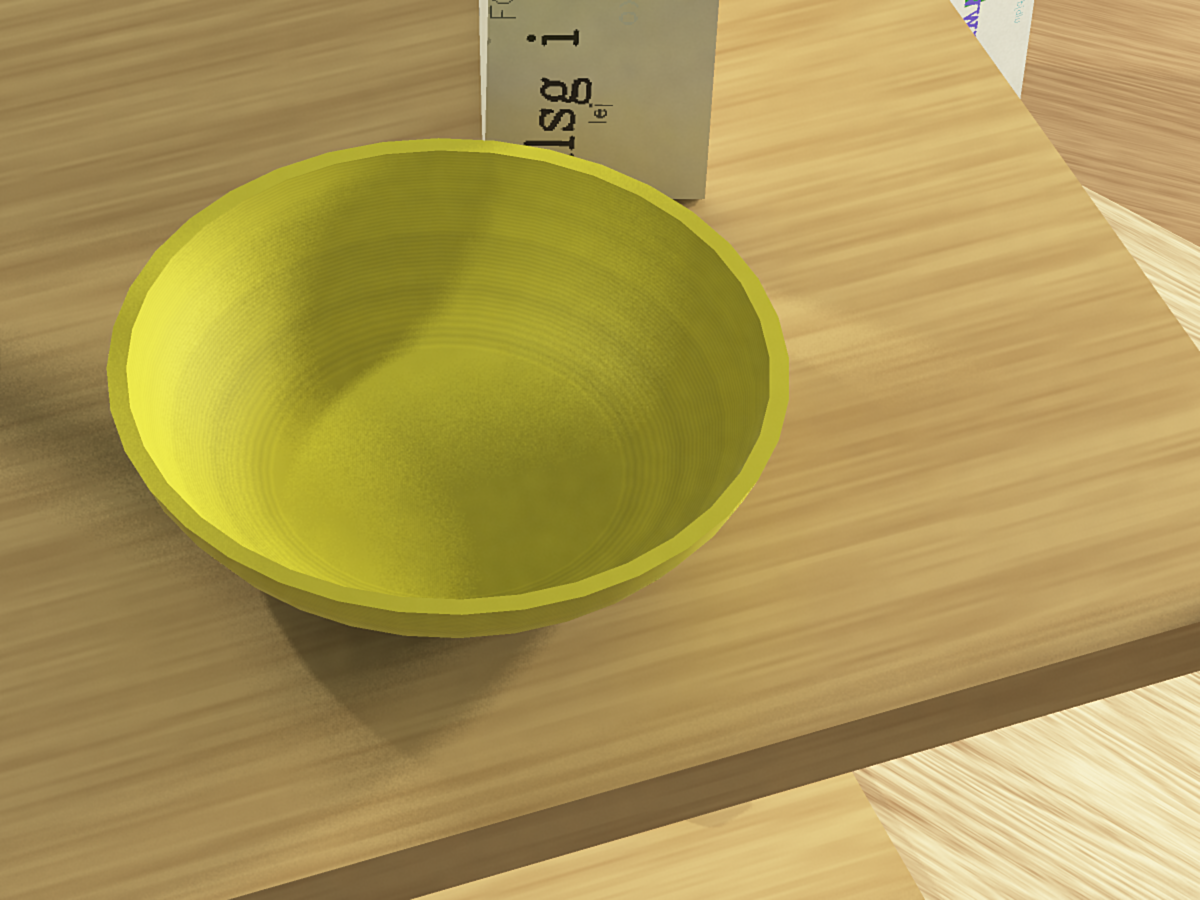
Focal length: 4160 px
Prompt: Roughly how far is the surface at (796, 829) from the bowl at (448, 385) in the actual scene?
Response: Roughly 0.249 m.

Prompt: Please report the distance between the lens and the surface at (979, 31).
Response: Roughly 1.010 m.

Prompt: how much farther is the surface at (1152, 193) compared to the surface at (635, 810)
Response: Roughly 0.439 m.

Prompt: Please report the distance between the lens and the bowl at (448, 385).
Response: Roughly 0.667 m.

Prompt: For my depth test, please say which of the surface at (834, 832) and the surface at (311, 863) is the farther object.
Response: The surface at (834, 832).

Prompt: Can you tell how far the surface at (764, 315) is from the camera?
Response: Roughly 0.647 m.

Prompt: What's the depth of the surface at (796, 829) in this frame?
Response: Roughly 0.888 m.

